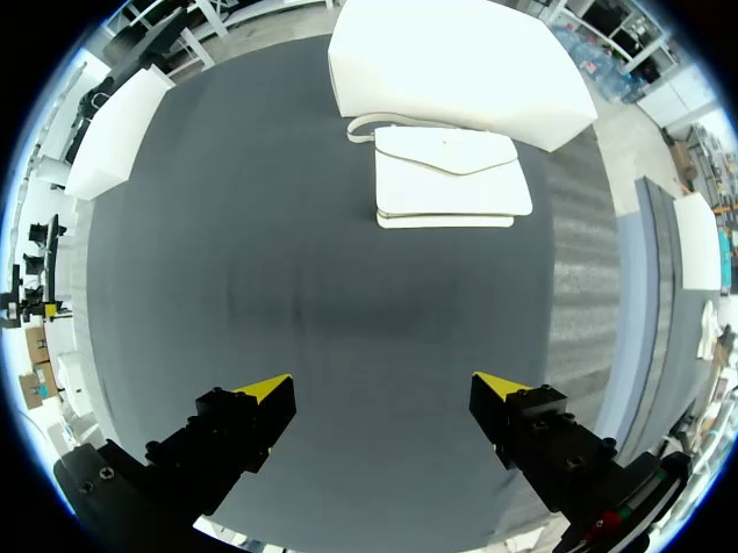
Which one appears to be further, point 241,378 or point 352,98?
point 241,378

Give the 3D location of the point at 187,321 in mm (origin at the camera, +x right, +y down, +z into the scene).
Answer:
(-314, 73, 335)

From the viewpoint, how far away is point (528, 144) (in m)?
0.32

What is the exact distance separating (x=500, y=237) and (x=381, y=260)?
0.17m

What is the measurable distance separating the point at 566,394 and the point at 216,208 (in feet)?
2.25

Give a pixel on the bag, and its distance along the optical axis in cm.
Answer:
[449, 177], 26.2 cm

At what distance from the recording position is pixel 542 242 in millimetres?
311

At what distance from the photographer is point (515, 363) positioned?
306 mm

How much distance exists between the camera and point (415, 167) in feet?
0.87

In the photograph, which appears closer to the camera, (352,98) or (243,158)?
(352,98)

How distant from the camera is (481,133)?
0.27 metres

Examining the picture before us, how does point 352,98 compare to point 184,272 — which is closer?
point 352,98

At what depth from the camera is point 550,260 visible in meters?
0.31

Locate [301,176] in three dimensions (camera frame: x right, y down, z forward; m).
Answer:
(-0.100, -0.149, 0.333)

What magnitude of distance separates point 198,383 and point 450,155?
0.53m

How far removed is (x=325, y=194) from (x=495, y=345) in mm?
323

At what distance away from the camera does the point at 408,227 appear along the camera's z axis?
1.054 ft

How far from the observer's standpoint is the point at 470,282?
0.32 meters
